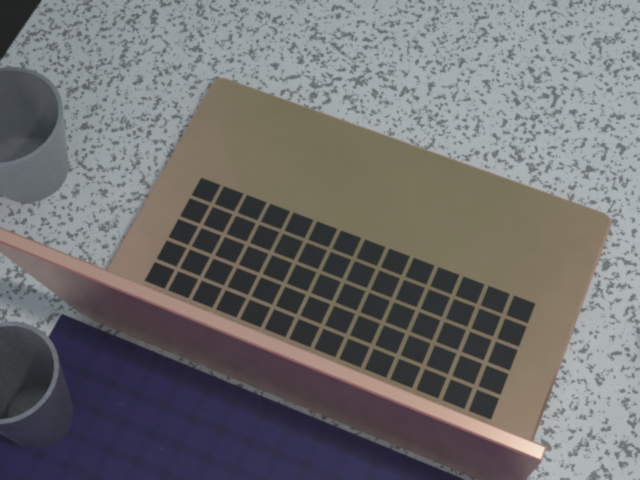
[request] Compute the depth of the surface at [260, 210] in camera coordinates.
[reply] Around 33.1in.
[request] Depth estimate for the surface at [408, 307], please.
[reply] Around 31.7in.
[request] what's the real distance the laptop at [349, 278] to the surface at [287, 218]
[reply] Around 2.6in.
[request] Give me the depth of the cup at [29, 385].
[reply] Around 31.1in.
[request] Let me know whether the surface at [287, 218] is farther from the camera than 50in.
[reply] No.
